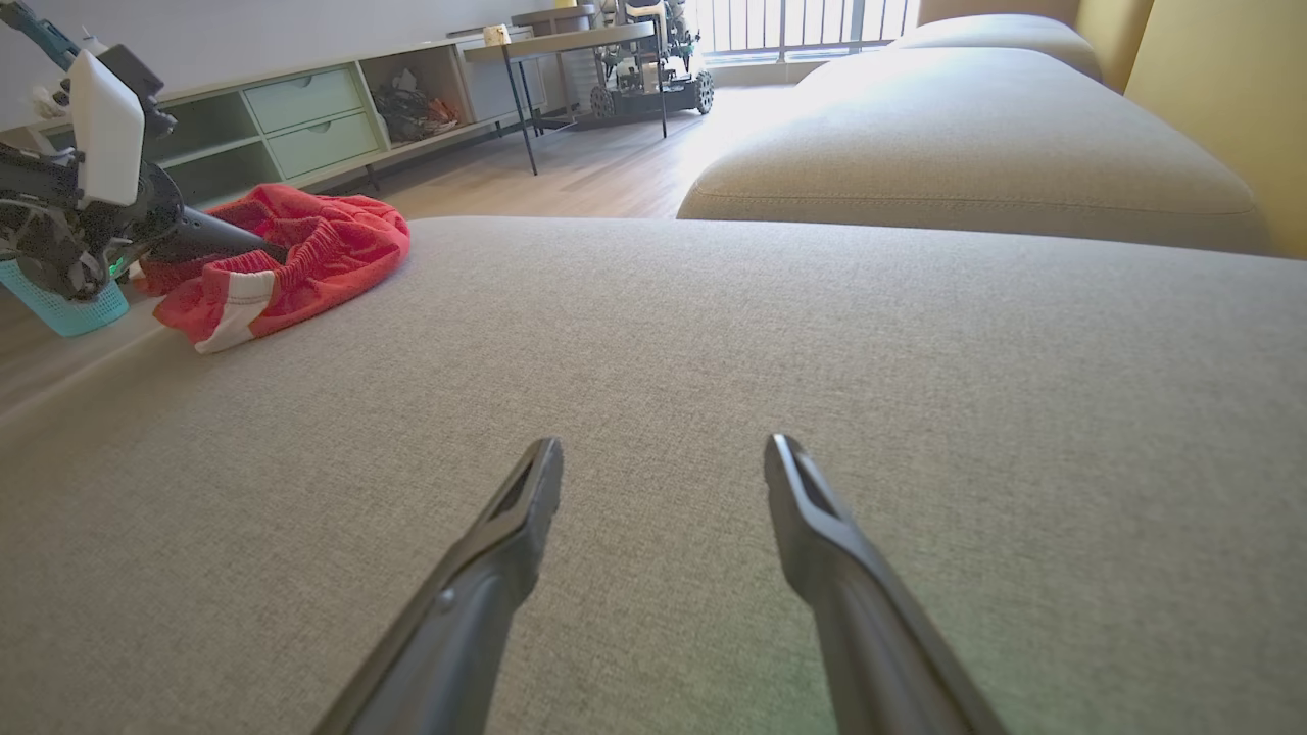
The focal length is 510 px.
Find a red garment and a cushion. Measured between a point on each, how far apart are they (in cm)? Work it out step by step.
Red garment: at (238, 297), depth: about 28.1 cm
Cushion: at (936, 139), depth: about 56.6 cm
Offset across the image: about 59.5 cm
Depth offset = 56.6 - 28.1 = 28.5 cm
Straight-line distance = sqrt(offset across the image^2 + depth offset^2) = sqrt(59.5^2 + 28.5^2) = 66.0 cm
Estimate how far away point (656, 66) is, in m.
2.64
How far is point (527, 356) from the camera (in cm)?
23.4
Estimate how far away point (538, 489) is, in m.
0.10
